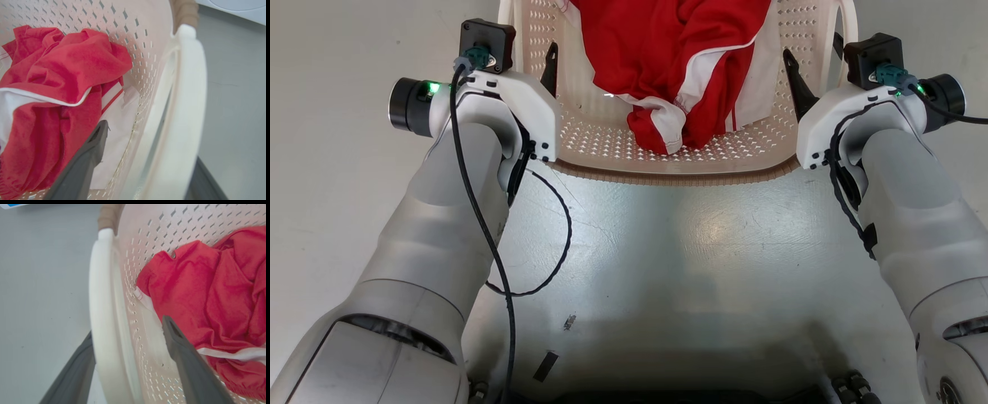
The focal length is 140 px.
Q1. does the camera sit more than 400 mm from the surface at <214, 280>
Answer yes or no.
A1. No.

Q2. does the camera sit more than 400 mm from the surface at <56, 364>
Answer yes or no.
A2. No.

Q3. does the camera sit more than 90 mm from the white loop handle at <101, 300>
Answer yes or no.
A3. No.

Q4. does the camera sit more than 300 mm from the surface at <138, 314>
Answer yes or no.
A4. No.

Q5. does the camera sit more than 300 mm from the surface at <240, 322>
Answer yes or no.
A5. No.

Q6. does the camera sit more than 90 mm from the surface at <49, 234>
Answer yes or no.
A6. Yes.

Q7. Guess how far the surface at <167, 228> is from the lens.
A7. 148 mm.

